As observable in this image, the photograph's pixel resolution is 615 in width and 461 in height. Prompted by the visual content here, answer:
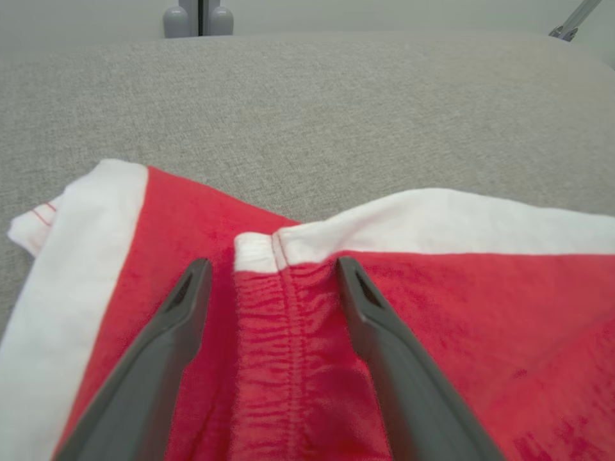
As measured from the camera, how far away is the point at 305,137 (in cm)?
18.3

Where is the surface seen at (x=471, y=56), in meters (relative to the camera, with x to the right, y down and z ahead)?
(0.157, -0.168, 0.317)

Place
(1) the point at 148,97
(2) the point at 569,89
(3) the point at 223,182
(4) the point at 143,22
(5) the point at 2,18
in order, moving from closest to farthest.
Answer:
(3) the point at 223,182 < (1) the point at 148,97 < (2) the point at 569,89 < (5) the point at 2,18 < (4) the point at 143,22

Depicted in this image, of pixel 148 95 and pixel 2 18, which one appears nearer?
pixel 148 95

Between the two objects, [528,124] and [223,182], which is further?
[528,124]

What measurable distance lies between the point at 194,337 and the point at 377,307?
4.9cm

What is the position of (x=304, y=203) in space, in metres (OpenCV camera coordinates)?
(-0.002, -0.013, 0.155)

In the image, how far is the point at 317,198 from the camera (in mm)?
159

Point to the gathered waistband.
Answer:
(281, 345)

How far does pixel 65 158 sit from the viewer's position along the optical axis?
0.14 metres

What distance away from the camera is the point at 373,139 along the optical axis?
0.20 metres

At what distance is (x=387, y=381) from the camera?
68mm

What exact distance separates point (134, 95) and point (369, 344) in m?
0.18

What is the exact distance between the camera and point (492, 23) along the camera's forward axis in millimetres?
779

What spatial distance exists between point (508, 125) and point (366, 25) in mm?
517

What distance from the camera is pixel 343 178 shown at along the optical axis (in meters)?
0.17

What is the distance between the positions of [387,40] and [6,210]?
1.044 feet

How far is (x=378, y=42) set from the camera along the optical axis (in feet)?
0.96
